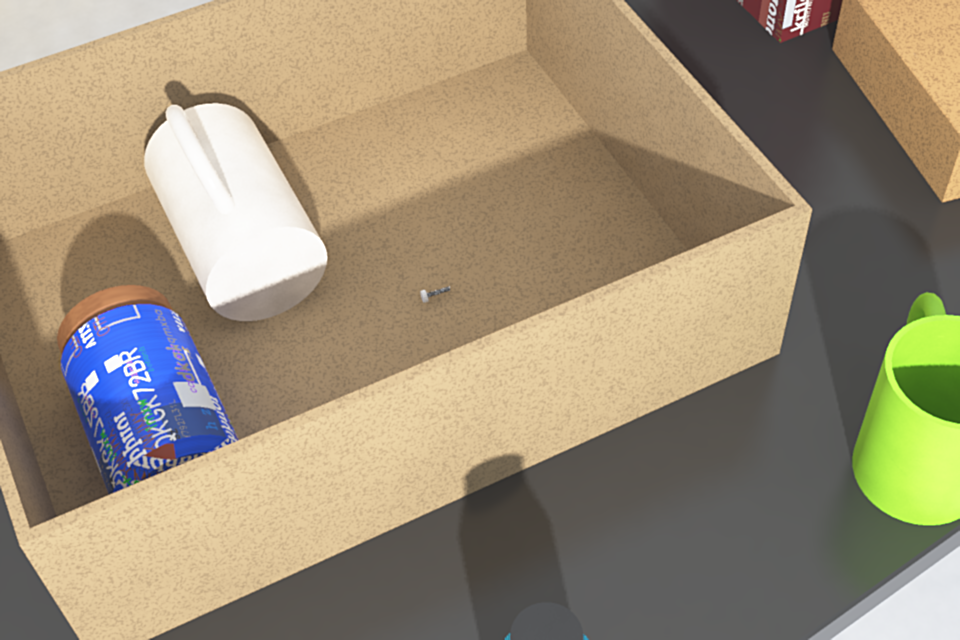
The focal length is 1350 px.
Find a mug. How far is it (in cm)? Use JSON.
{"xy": [233, 212], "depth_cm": 74.2}
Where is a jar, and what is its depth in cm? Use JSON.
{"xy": [139, 385], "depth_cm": 67.4}
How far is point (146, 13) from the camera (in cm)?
219.6
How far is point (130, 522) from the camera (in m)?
0.591
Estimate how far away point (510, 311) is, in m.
0.782
